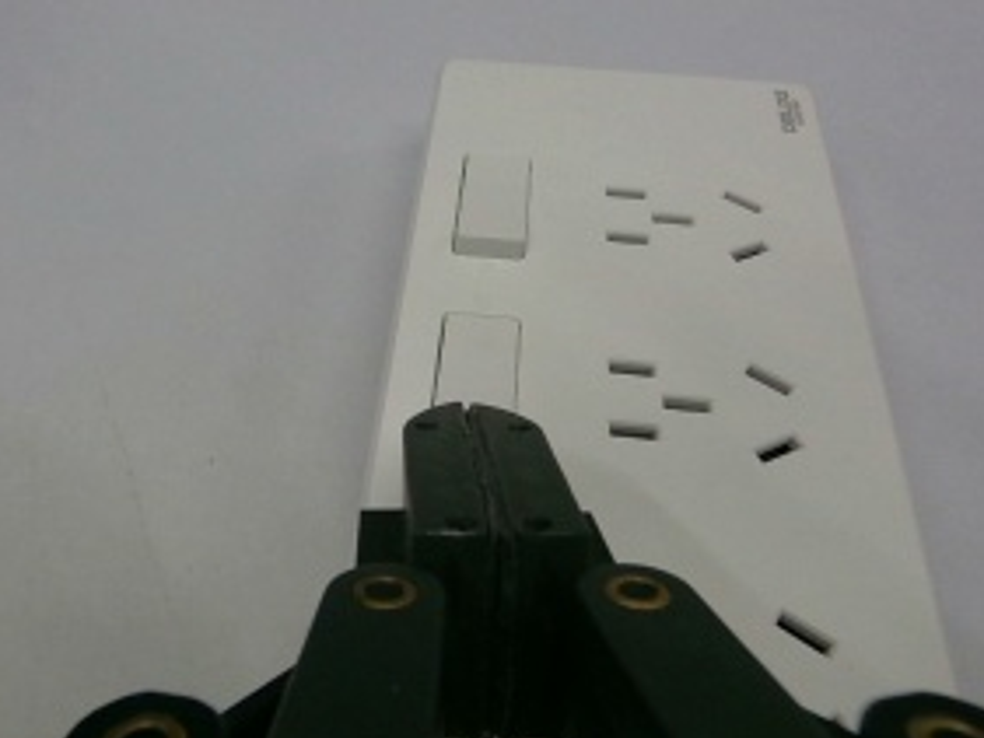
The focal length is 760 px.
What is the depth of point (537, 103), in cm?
16.9
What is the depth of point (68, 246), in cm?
18.1
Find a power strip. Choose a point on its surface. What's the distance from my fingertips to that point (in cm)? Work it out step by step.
Where the fingertips would meet: pixel (461, 463), depth ≈ 11.2 cm
Power strip: pixel (632, 306), depth ≈ 13.8 cm
Ahead = object depth - fingertip depth = 13.8 - 11.2 = 2.6 cm
Right of the fingertips ≈ 3.3 cm
Down from the fingertips ≈ -2.7 cm
Straight-line distance = sqrt(ahead^2 + right^2 + down^2) = sqrt(2.6^2 + 3.3^2 + (-2.7)^2) = 5.0 cm
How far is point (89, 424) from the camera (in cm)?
15.5
